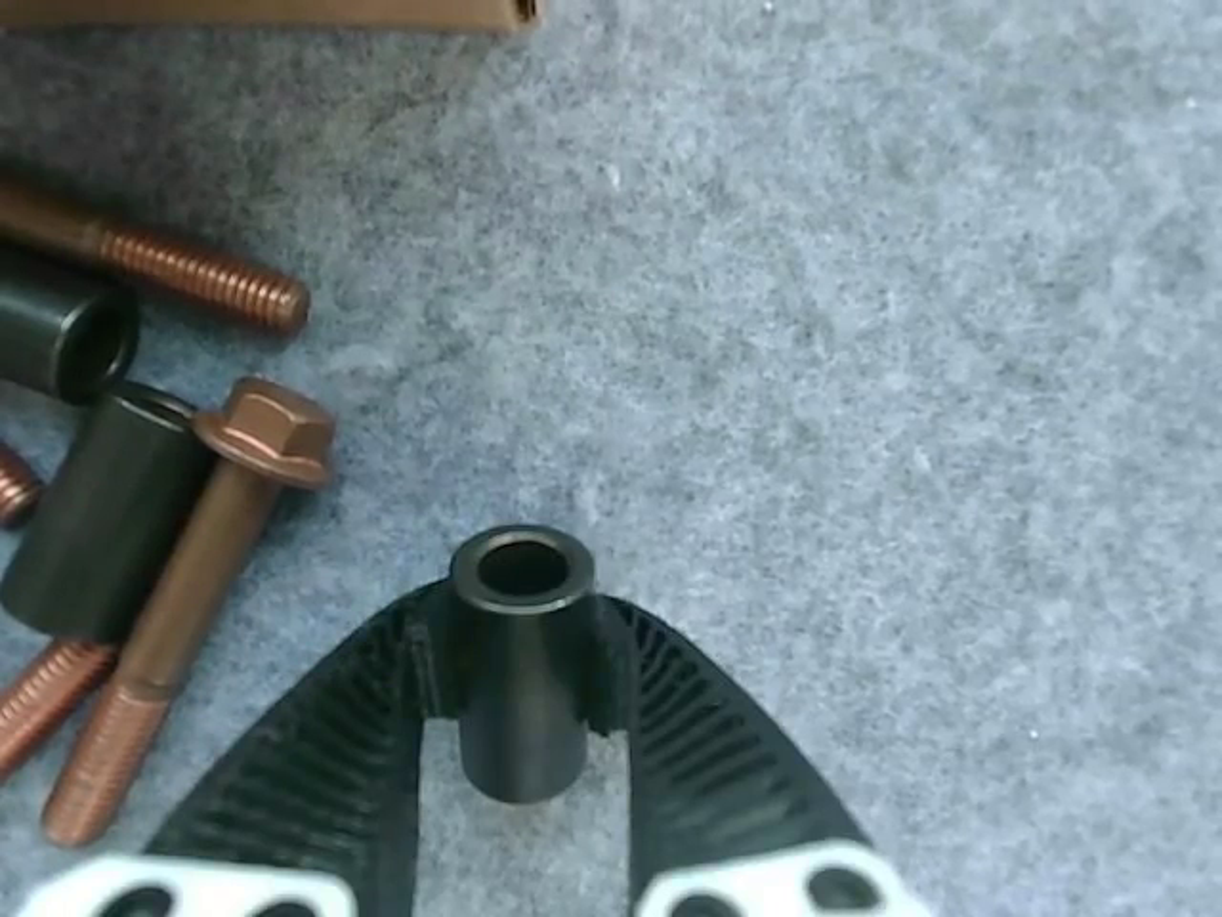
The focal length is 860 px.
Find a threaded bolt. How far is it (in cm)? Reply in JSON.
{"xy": [249, 295], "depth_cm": 12.0}
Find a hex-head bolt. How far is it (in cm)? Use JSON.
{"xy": [273, 438], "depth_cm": 11.6}
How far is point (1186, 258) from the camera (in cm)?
12.4
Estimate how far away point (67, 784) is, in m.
0.125
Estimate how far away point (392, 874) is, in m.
0.082
